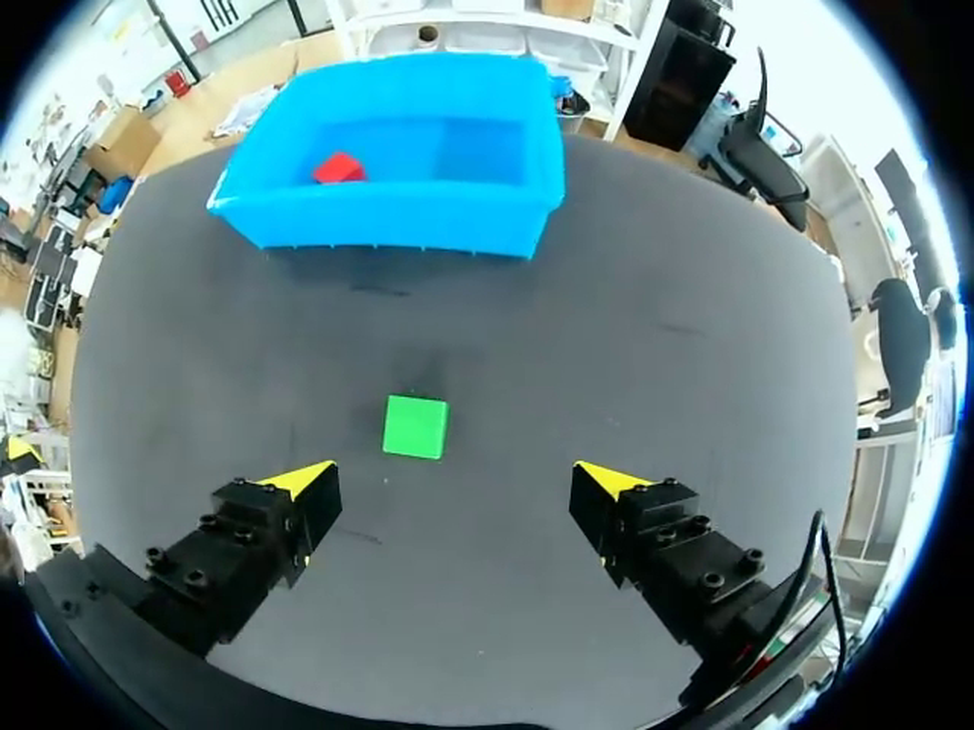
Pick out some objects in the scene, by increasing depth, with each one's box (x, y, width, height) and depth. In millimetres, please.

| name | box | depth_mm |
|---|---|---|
| green cube | [382, 395, 67, 64] | 156 |
| red cube | [314, 152, 53, 32] | 189 |
| blue plastic bin | [207, 53, 358, 206] | 225 |

